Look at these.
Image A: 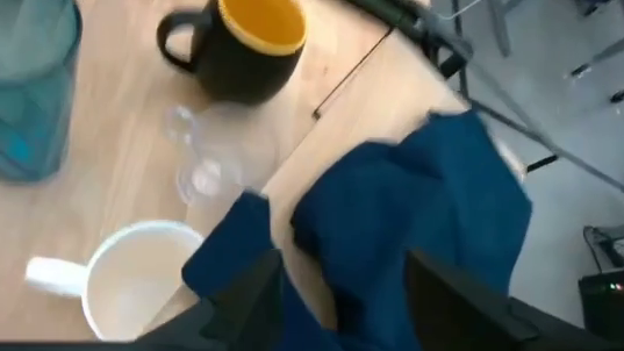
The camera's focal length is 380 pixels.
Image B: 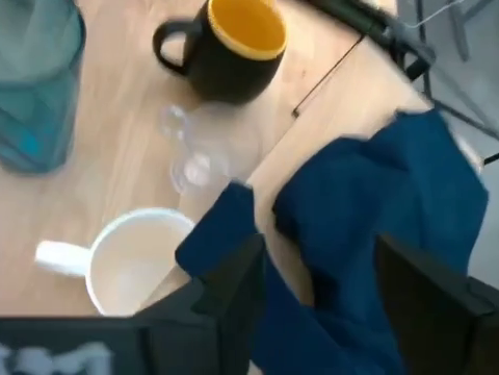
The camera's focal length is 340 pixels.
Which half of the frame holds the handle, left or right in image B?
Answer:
Left.
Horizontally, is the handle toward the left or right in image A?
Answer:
Left.
